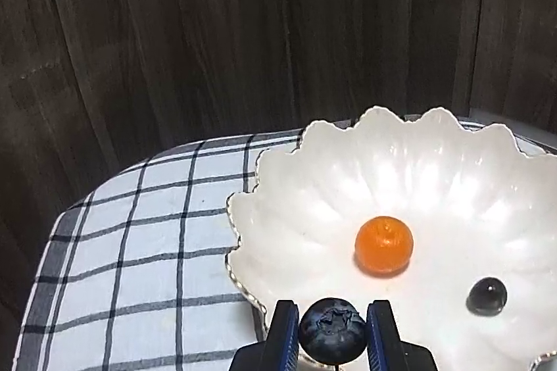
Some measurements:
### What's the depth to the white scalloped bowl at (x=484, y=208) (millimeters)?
360 mm.

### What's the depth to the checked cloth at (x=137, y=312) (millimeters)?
294 mm.

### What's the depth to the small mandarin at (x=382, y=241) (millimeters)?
299 mm.

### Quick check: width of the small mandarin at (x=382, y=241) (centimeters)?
4.4 cm.

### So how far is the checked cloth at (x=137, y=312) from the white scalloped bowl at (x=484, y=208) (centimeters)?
31.9 cm.

